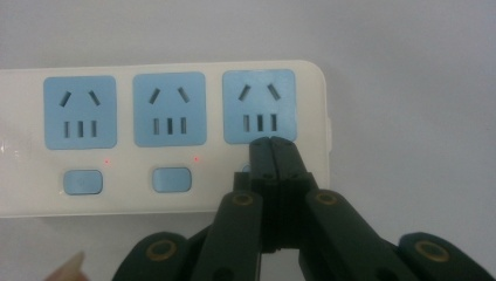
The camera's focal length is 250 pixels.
Q: In pixel coordinates with the origin at the top-left and y increasing downward, which has the smaller y value: the blue switch at (83, 180) or the power strip at (126, 137)?
A: the power strip
Q: Cropping away the lower part of the picture bit by bit, which of the power strip at (126, 137) or the blue switch at (83, 180) is the last to remain?
A: the power strip
